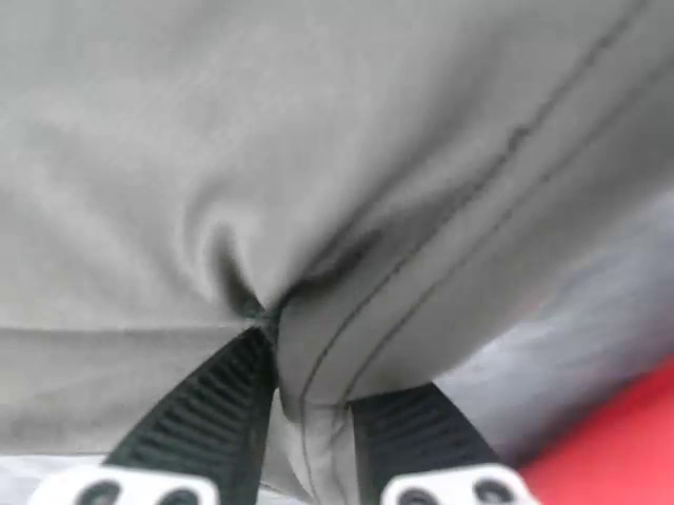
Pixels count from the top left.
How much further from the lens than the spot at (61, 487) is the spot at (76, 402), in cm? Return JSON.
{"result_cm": 8.0}

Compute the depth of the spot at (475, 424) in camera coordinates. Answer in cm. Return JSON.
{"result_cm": 14.5}

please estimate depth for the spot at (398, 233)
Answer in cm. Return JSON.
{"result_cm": 10.7}

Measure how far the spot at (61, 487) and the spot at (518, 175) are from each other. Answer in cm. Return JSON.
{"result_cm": 9.5}

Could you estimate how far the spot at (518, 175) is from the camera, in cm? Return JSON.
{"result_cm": 9.6}

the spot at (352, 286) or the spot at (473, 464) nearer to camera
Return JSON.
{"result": "spot at (473, 464)"}

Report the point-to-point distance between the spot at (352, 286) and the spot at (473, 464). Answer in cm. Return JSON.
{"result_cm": 4.6}

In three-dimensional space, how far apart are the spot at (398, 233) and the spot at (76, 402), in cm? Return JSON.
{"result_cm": 11.7}

